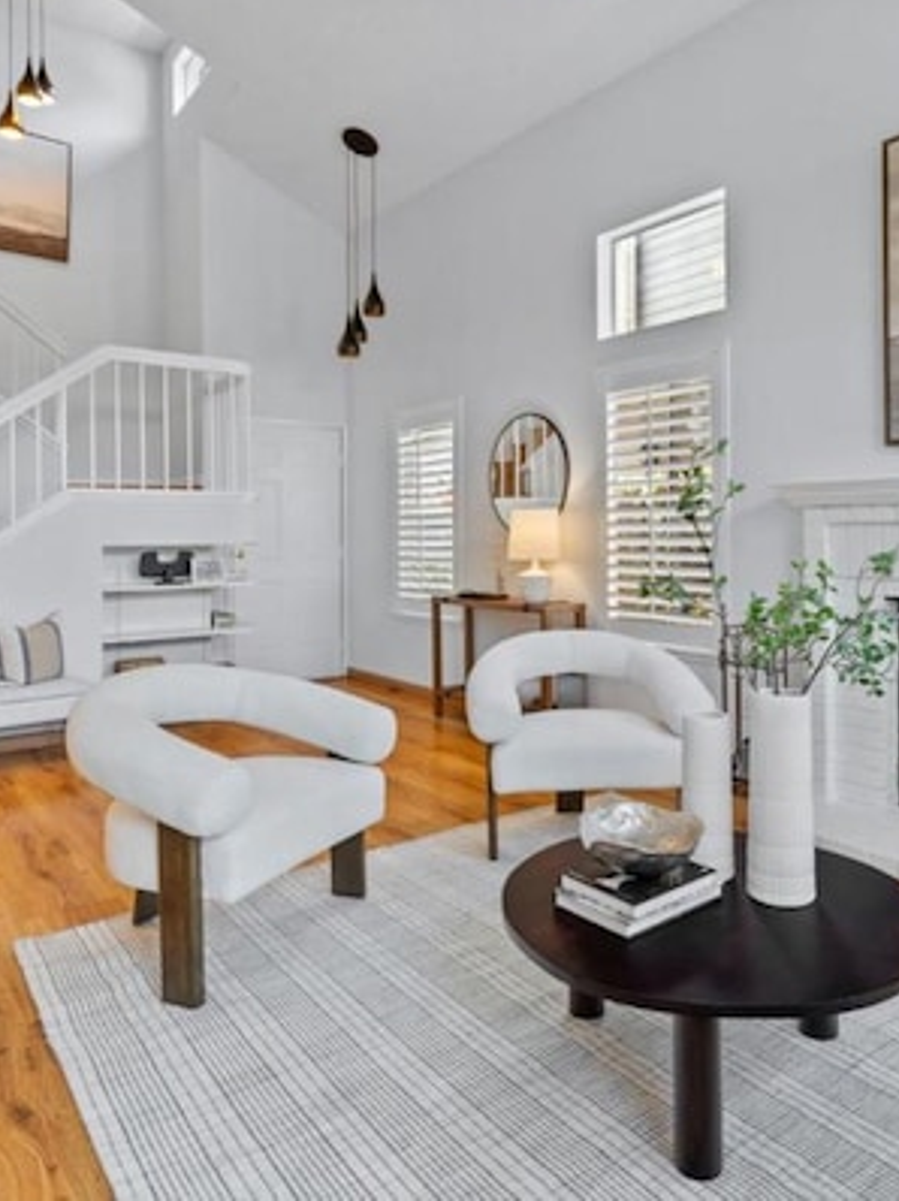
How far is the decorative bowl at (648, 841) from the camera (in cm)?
200.0
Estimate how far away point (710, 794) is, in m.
2.13
